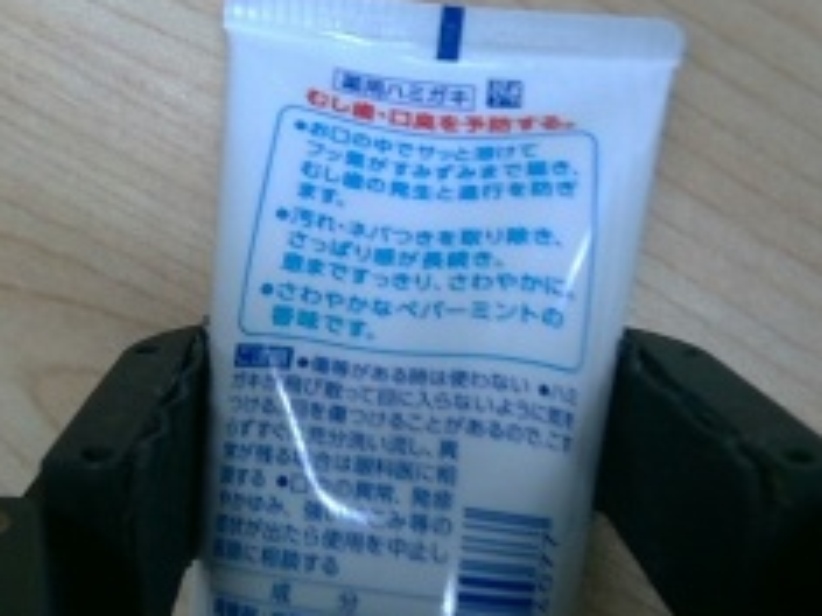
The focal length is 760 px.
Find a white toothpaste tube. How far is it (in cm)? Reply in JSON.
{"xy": [442, 134], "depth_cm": 8.5}
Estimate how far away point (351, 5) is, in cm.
8.8
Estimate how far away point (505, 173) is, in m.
0.08
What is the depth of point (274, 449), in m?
0.08
